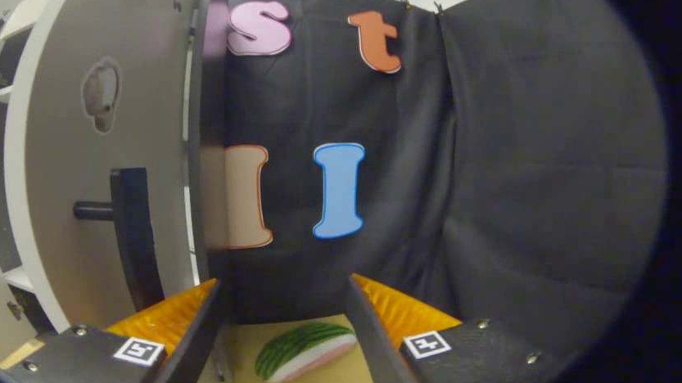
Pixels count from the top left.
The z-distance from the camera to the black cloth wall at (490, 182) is 0.773 meters.
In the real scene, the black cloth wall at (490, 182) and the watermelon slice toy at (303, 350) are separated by 0.770 meters, point to point.
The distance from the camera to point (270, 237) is 0.685 meters.
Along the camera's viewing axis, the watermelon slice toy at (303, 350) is 0.515 meters out.
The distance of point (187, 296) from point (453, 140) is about 0.965 meters.
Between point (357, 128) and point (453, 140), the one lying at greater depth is point (453, 140).
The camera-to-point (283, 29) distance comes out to 0.622 meters.
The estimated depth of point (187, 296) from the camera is 0.107 meters.
